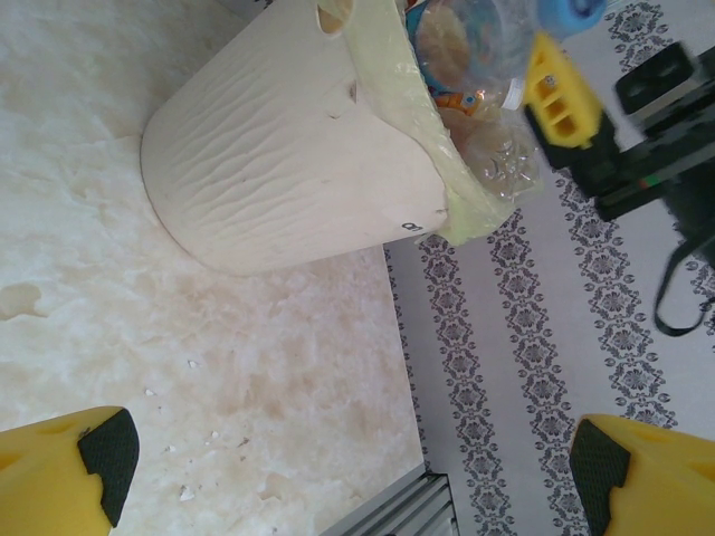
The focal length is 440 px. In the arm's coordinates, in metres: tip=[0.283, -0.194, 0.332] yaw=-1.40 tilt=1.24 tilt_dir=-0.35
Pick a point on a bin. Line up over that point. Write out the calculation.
Bin: pixel (304, 150)
Spot straight below the gripper: left of the image
Error right in the image ≈ 0.092 m
Error up in the image ≈ 0.216 m
Image right, in the arm's axes = (cos(yaw), sin(yaw)) = (cos(-1.40), sin(-1.40)) = (0.170, -0.985)
Image up, in the arm's axes = (-sin(yaw), cos(yaw)) = (0.985, 0.170)
Move = error right × image right + error up × image up = 0.092 × (0.170, -0.985) + 0.216 × (0.985, 0.170) = (0.228, -0.054) m
Goal = tip + move = (0.283, -0.194) + (0.228, -0.054) = (0.511, -0.248) m
Length of the move = √(0.228² + (-0.054)²) = 0.234 m
Lined up to begin with (within 0.02 m)? 0.234 ≥ 0.02, so no
